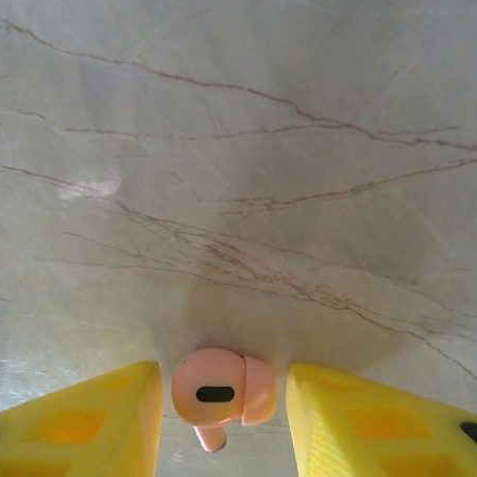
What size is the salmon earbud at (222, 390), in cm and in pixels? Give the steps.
Actual size ≈ 2.0 cm
Opposite edges: (181, 416), (266, 364)
Apparent size = √((266 - 181)² + (416 - 364)²) = 100 px
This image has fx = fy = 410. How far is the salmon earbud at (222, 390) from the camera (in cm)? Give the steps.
Depth = focal length × actual size / apparent size = 410 × 2.0 / 100 = 8.2 cm
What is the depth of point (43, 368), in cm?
10.2
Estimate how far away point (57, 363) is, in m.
0.100
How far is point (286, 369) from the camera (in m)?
0.089
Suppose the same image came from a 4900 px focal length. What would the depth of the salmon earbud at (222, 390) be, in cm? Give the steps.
Depth = focal length × actual size / apparent size = 4900 × 2.0 / 100 = 98.0 cm
